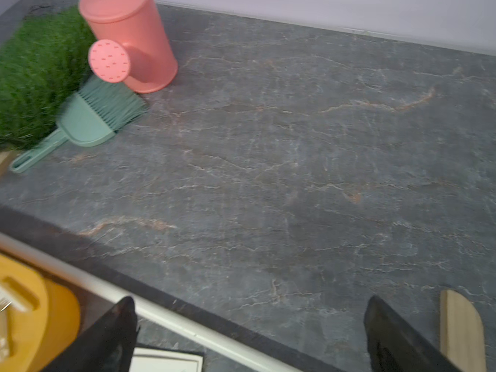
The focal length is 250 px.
**Question:** if the hand moves 400 millimetres straight ahead, does it still fall short of the teal plastic hand brush seen at (104, 106)
Answer yes or no.
**Answer:** No

**Question:** if the hand moves 40 millimetres straight ahead, does it still fall short of the yellow tray seen at (45, 330)
Answer yes or no.
**Answer:** Yes

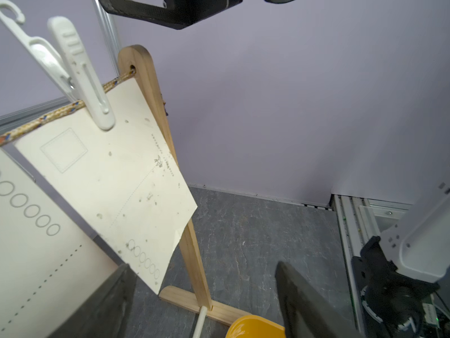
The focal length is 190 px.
**Question:** if the hand moves 22 millimetres straight ahead, does it still fall short of the white clothespin seen at (71, 72)
Answer yes or no.
**Answer:** Yes

**Question:** if the hand moves 60 millimetres straight ahead, does it still fall short of the yellow tray seen at (251, 326)
Answer yes or no.
**Answer:** Yes

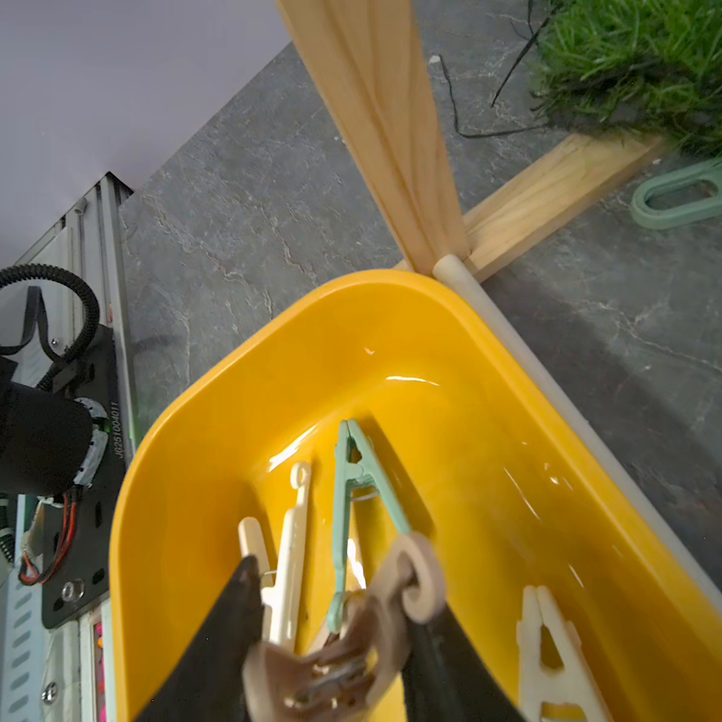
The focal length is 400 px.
**Question:** if the hand moves 50 millimetres straight ahead, does it still fall short of the yellow tray seen at (381, 352)
Answer yes or no.
**Answer:** Yes

